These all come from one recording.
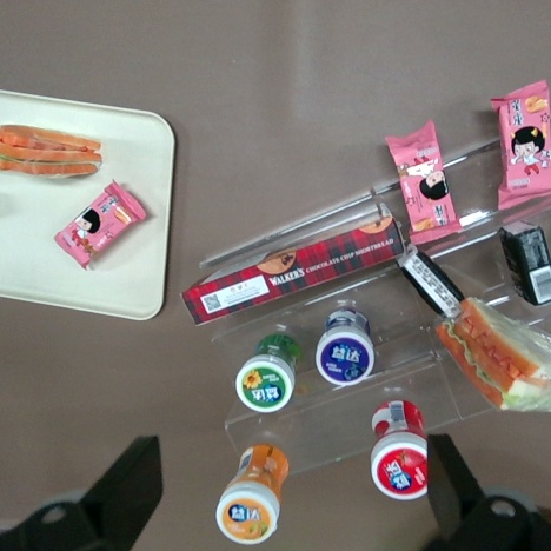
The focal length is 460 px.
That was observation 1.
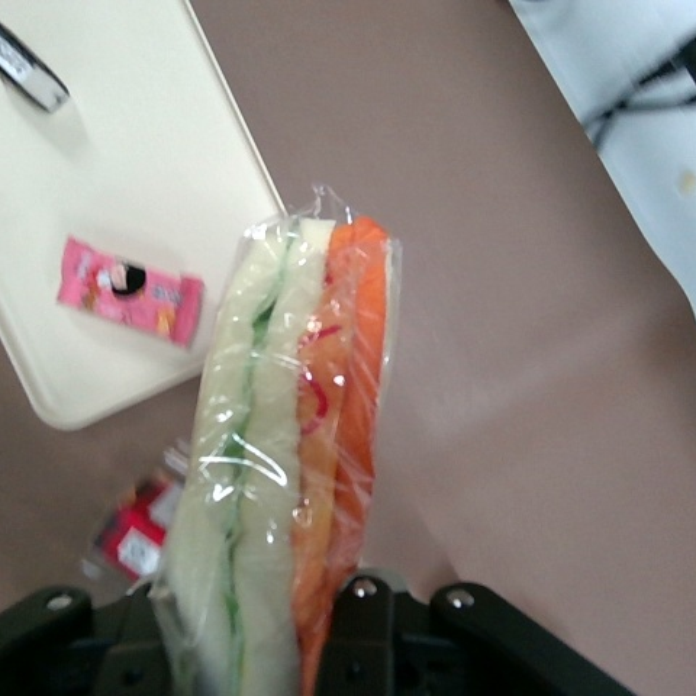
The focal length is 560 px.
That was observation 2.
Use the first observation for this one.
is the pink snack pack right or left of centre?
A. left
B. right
B
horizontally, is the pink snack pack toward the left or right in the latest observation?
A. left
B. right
A
